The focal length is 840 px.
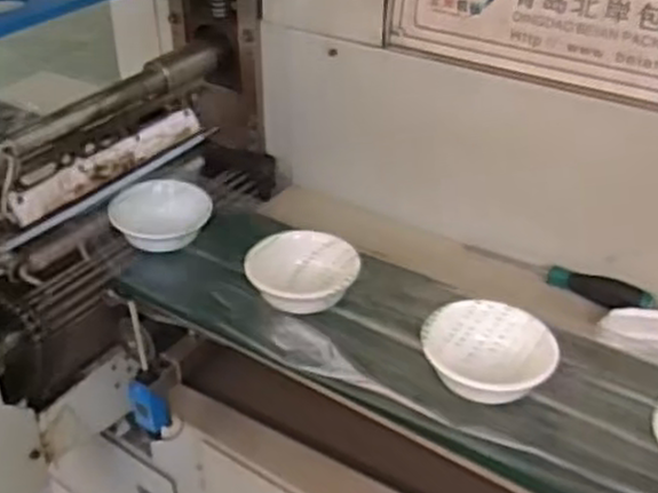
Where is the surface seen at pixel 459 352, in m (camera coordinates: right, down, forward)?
(0.111, 0.091, 0.743)

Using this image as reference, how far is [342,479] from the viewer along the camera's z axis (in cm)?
86.3

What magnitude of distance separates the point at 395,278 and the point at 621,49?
1.042 ft

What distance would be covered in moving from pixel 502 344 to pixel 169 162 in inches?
19.19

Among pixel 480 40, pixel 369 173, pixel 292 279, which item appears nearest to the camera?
pixel 292 279

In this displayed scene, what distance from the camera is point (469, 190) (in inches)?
38.69

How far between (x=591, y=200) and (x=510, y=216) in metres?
0.098

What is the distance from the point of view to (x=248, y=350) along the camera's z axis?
0.807 metres

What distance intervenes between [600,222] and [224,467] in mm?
491

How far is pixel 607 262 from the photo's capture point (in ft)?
2.976

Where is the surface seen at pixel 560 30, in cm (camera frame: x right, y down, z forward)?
(23.1, -21.8, 84.4)

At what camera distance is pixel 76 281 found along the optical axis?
0.890 m

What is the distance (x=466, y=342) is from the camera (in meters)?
0.753

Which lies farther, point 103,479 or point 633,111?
point 103,479

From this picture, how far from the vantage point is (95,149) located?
3.114 ft

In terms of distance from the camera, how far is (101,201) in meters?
0.943

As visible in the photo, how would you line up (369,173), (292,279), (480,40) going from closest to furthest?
1. (292,279)
2. (480,40)
3. (369,173)

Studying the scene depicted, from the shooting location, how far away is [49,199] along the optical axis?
88.6cm

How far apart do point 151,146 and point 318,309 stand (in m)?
0.336

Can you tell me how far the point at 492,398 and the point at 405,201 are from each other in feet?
1.268

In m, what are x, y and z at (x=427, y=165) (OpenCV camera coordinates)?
(0.116, -0.099, 1.007)

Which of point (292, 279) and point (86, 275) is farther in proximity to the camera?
point (86, 275)

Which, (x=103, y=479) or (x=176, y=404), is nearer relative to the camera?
(x=176, y=404)
